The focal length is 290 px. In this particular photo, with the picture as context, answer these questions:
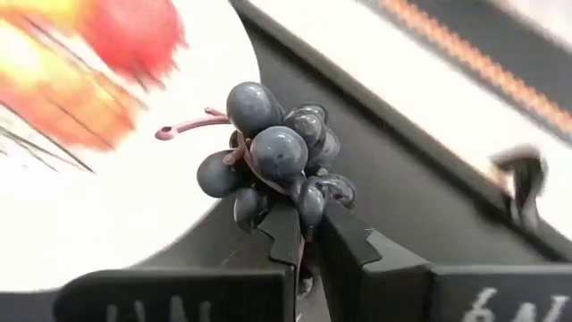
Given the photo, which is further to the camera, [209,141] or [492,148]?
[492,148]

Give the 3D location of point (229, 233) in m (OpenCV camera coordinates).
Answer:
(-0.049, 0.066, 0.257)

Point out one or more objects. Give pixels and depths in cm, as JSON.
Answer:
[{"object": "white plate", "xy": [106, 223], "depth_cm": 24.5}]

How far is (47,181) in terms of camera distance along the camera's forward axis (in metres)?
0.250

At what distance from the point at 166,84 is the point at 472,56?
0.360 metres

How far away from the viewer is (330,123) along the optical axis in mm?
305

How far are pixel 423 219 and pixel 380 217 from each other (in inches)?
1.71

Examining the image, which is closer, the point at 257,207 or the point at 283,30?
the point at 257,207

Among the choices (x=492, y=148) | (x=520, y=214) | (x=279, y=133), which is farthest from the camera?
(x=492, y=148)

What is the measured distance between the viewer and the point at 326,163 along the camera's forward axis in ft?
0.401

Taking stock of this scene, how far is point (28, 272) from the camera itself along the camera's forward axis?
227 mm

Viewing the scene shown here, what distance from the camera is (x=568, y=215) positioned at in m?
0.296

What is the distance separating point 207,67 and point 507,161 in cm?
32.9

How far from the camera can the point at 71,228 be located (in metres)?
0.240

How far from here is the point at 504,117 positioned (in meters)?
0.330

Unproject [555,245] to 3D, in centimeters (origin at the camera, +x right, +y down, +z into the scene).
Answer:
(25.7, 8.3, 27.2)

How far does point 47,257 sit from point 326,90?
0.295m

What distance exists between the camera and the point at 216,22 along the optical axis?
0.318 m
